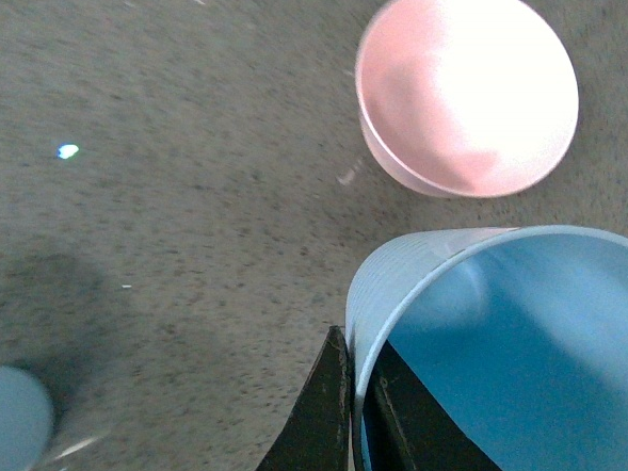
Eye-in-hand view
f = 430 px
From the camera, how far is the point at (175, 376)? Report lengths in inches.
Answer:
I'd estimate 8.4 in.
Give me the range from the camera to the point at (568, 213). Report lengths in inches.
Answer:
Around 9.9 in.
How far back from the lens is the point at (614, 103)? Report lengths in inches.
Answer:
Its depth is about 10.6 in.
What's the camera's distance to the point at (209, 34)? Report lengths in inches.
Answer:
Somewhere near 9.8 in.
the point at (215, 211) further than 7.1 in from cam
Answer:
Yes
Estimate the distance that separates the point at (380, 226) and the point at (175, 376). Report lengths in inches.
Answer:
It comes to 5.3 in.
